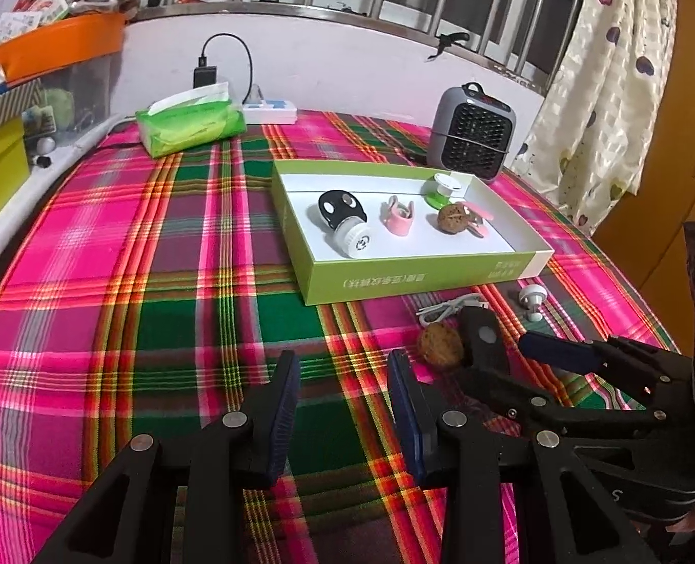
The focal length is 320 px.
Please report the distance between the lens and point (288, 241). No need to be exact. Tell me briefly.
Roughly 222 millimeters.
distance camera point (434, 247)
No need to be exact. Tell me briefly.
274 millimeters, roughly.
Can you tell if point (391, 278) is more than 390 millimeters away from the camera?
no
